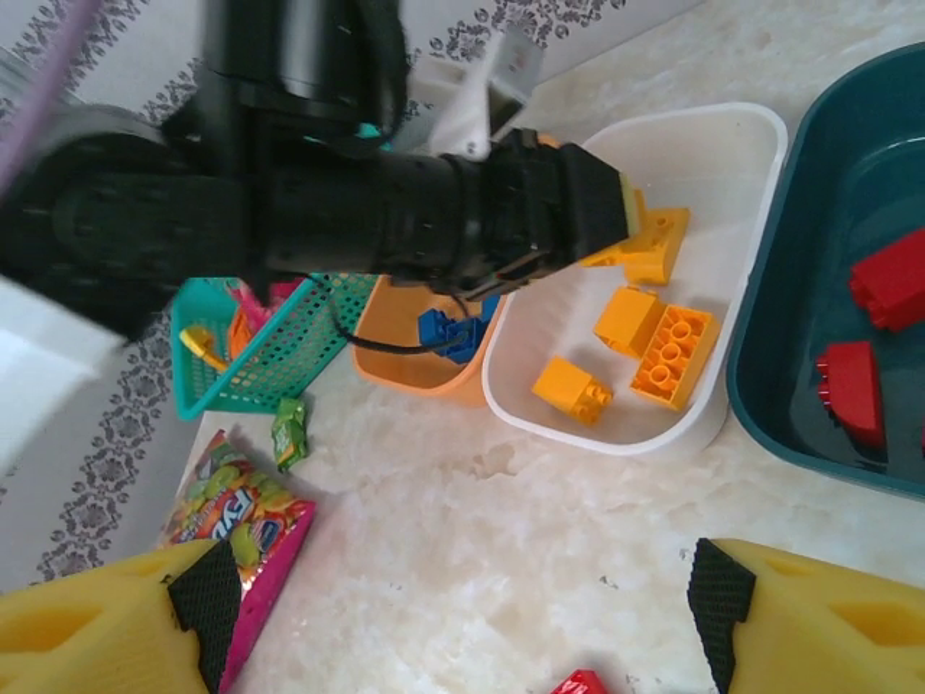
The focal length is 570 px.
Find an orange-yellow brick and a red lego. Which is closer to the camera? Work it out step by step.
Orange-yellow brick: at (567, 386), depth: about 39.4 cm
Red lego: at (849, 389), depth: about 28.6 cm
Comparison: 28.6 < 39.4
Closer to the camera: red lego
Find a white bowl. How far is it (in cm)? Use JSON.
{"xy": [711, 159], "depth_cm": 41.0}
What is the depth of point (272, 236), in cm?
21.2
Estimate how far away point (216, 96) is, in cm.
19.0
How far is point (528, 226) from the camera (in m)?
0.249
